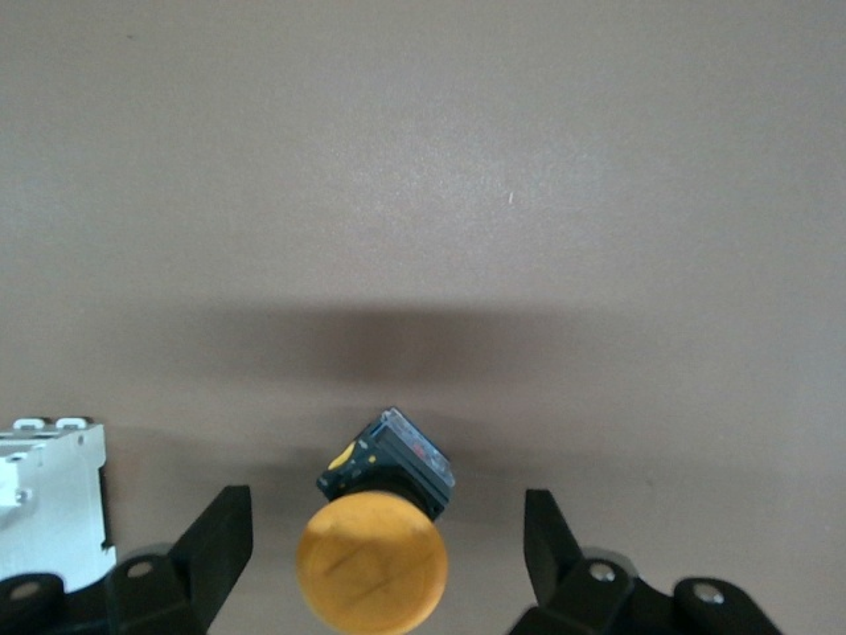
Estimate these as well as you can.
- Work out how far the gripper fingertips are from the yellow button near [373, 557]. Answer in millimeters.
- 38 millimeters
